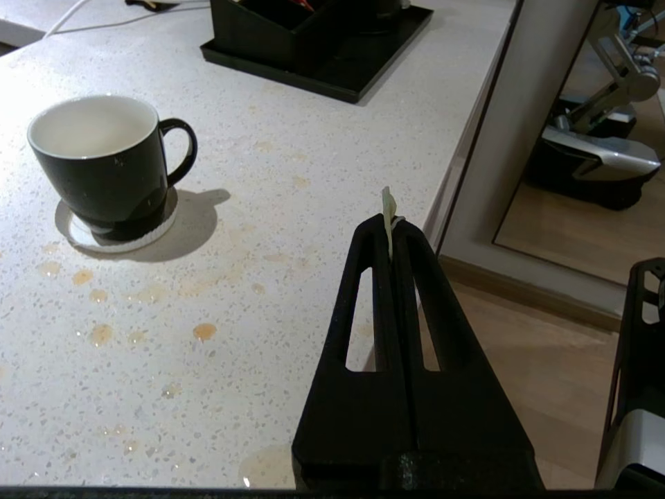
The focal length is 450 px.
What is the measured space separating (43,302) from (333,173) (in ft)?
0.94

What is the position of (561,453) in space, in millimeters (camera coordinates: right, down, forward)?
(561, 501, 1068)

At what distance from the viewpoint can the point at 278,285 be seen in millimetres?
377

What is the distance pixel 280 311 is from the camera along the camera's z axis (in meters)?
0.36

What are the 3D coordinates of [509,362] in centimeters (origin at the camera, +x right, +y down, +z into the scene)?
(49.3, 31.6, 122.9)

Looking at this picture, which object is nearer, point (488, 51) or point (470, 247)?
point (488, 51)

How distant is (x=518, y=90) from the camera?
101.6cm

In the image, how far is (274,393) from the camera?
1.021 ft

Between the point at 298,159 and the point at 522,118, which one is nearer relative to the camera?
the point at 298,159

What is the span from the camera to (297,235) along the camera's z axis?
0.42 m

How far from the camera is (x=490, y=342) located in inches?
50.02

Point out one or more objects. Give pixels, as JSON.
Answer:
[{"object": "pale green tag", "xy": [388, 206]}]

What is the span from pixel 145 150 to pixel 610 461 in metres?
0.45

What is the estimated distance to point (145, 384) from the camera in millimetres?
310

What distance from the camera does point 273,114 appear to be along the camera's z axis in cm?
55.4

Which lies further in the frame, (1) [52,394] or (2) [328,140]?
(2) [328,140]

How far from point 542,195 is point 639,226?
38.3 centimetres

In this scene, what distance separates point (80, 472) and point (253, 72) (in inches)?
20.06
